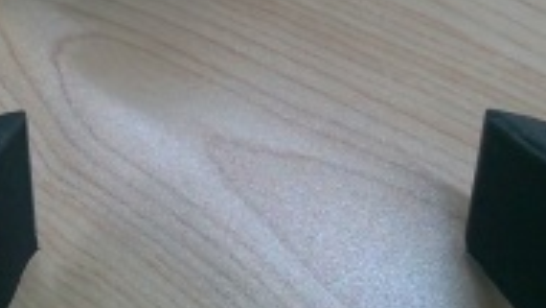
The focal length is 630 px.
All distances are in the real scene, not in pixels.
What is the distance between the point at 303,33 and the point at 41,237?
0.218 feet

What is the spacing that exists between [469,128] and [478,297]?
0.103 feet

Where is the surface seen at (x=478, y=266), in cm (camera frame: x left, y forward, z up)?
(-3.3, 10.8, -1.8)

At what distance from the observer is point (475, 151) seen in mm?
118

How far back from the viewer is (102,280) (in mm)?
107

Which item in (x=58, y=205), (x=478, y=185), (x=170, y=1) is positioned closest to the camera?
(x=478, y=185)

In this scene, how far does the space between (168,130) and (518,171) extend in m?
0.06

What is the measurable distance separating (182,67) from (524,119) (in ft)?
0.22

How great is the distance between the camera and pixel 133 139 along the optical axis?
120 millimetres

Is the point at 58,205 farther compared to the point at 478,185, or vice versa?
the point at 58,205

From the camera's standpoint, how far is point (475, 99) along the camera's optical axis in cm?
12.3

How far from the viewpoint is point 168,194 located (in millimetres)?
114

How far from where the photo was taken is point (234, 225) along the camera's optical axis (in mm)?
112

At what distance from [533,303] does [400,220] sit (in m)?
0.03

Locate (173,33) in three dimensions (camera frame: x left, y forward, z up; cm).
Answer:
(2.2, 13.3, 2.6)

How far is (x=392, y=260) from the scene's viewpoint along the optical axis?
10.8 centimetres

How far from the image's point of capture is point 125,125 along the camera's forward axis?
12.2 centimetres

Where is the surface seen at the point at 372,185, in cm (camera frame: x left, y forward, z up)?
(-1.7, 11.5, -0.5)

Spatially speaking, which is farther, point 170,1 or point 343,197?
point 170,1

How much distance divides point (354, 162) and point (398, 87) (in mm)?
19

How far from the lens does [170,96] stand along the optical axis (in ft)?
0.41

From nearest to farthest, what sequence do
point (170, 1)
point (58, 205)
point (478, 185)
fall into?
point (478, 185) → point (58, 205) → point (170, 1)

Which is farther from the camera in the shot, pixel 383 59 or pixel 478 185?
pixel 383 59
